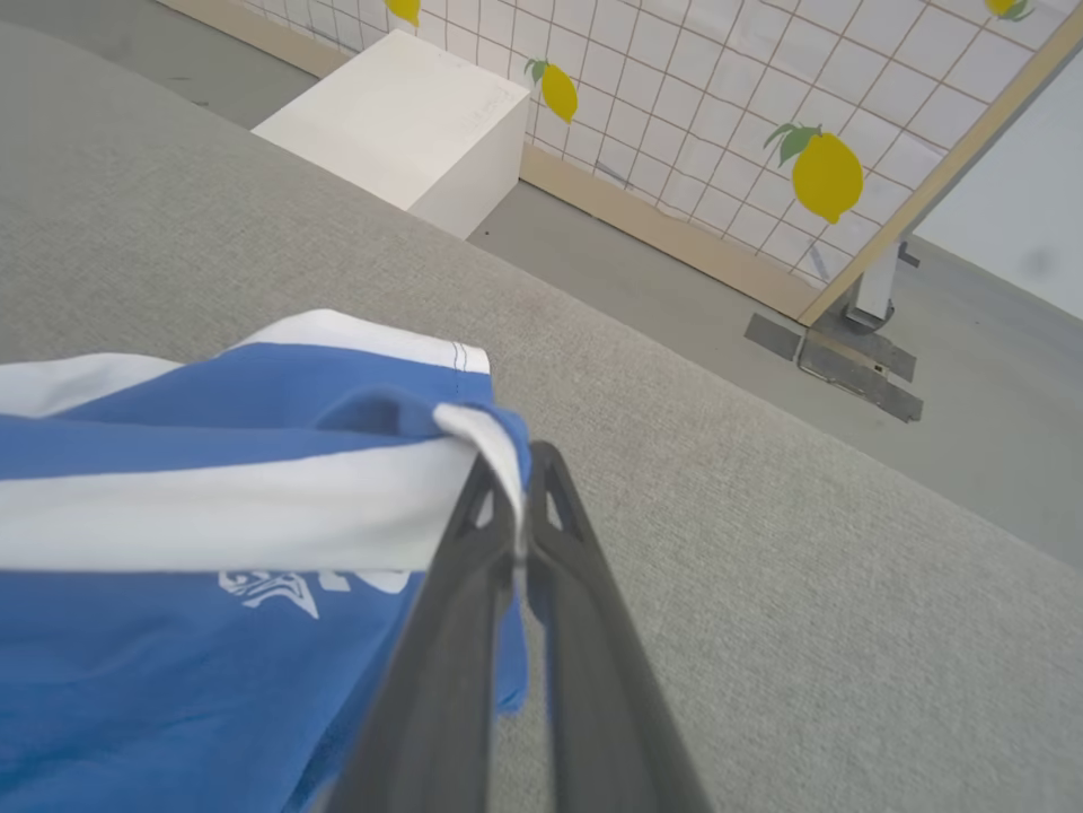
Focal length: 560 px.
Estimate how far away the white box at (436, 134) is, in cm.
72.5
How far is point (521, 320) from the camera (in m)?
0.289
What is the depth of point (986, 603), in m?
0.244
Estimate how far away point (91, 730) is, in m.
0.163
